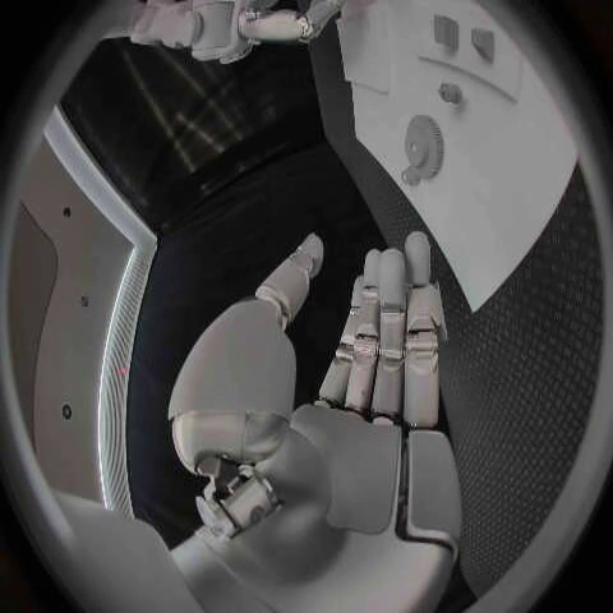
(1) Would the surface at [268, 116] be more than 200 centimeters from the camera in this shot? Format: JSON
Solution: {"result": false}
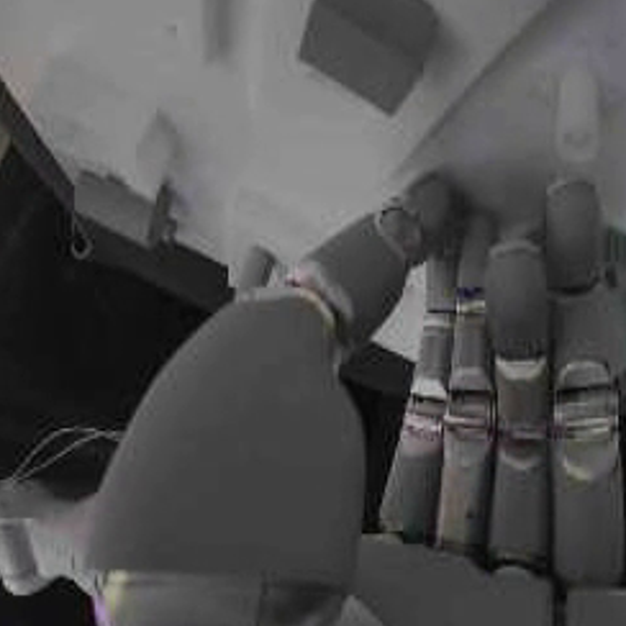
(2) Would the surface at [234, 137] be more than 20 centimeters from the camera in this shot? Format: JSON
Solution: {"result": false}
